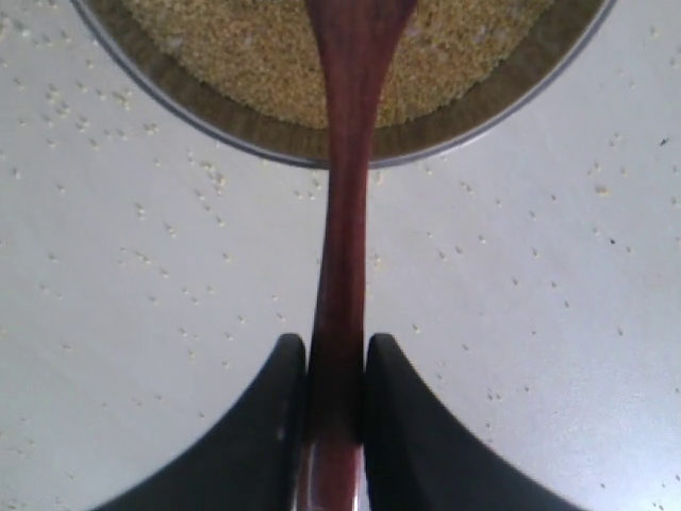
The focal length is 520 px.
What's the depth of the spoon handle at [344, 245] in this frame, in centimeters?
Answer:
10.6 centimeters
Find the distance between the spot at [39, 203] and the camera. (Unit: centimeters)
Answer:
20.0 centimeters
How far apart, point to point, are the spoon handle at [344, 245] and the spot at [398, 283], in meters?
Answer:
0.119 meters
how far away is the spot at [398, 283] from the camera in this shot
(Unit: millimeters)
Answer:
222 millimeters
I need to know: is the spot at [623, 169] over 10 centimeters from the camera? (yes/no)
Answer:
Yes
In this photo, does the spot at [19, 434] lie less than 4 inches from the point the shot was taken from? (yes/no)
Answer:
No
